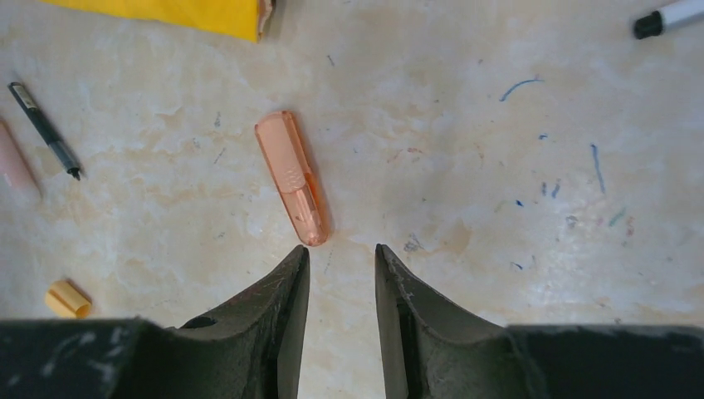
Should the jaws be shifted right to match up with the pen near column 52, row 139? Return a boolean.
false
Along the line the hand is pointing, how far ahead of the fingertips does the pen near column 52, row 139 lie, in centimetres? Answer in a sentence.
The approach depth from the fingertips to the pen near column 52, row 139 is about 15.5 centimetres.
